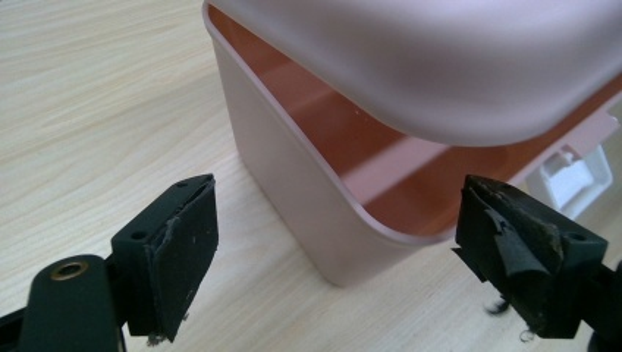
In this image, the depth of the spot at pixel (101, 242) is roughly 22 cm.
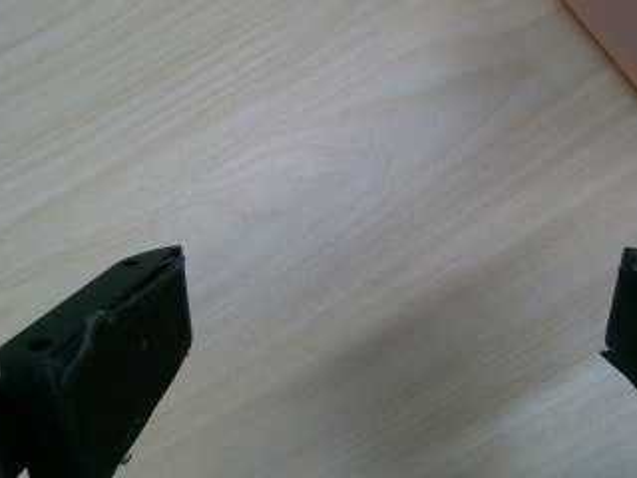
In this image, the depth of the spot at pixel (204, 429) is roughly 15 cm.
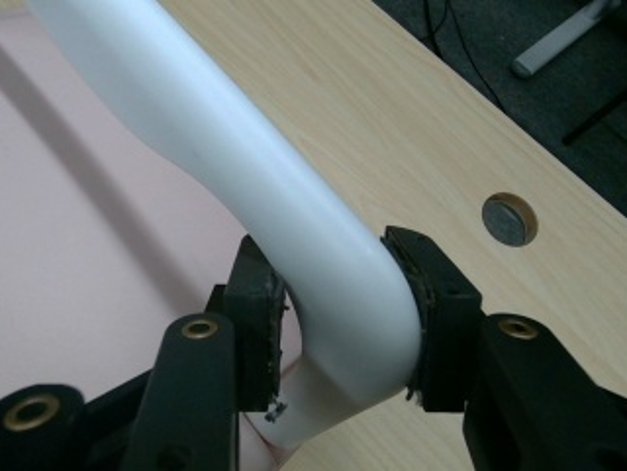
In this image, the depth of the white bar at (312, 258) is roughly 8 cm.
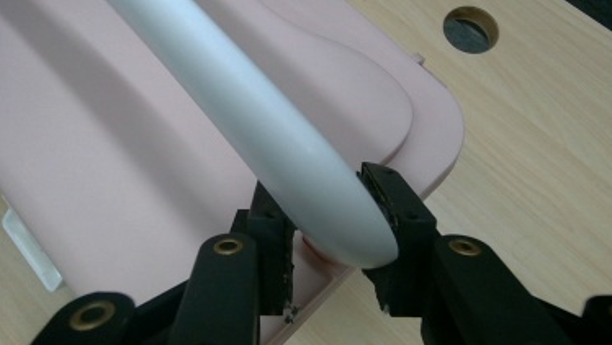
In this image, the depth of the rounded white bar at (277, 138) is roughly 6 cm.
